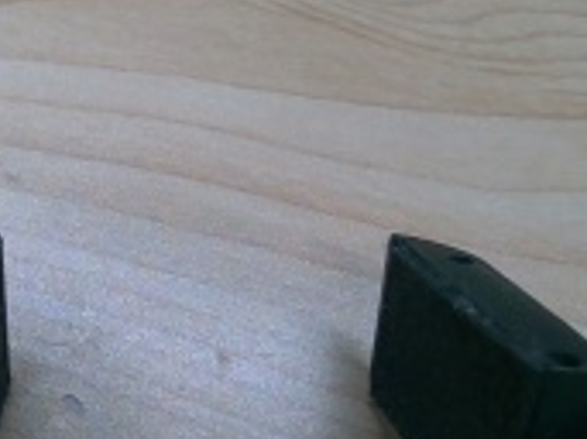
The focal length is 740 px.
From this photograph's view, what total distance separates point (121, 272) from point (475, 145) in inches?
2.61

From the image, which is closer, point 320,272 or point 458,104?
point 320,272

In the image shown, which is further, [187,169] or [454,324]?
[187,169]

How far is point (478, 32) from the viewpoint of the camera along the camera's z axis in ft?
0.510

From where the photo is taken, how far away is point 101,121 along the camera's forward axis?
12.8 centimetres

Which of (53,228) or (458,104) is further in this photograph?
(458,104)

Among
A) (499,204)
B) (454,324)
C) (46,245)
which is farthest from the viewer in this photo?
(499,204)

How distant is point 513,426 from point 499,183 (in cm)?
6.9

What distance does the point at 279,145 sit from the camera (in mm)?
132

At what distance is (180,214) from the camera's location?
0.121m

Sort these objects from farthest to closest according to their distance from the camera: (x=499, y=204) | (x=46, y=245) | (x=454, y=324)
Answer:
1. (x=499, y=204)
2. (x=46, y=245)
3. (x=454, y=324)

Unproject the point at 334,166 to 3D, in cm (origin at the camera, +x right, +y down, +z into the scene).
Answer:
(0.6, -0.9, 13.2)

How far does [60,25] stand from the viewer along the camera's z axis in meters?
0.138

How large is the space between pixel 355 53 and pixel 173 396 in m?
0.076

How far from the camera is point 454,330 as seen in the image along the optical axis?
8.1 cm

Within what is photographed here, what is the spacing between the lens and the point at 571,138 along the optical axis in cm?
14.4

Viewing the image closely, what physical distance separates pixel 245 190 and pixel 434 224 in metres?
0.031

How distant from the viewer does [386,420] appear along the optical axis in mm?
109

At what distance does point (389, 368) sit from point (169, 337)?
3.3 cm

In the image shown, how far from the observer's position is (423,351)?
0.284 ft

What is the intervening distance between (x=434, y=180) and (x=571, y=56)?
4.3 cm

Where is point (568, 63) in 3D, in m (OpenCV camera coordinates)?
(0.050, -0.029, 0.155)

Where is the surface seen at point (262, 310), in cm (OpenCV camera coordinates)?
(-0.5, 1.4, 11.4)
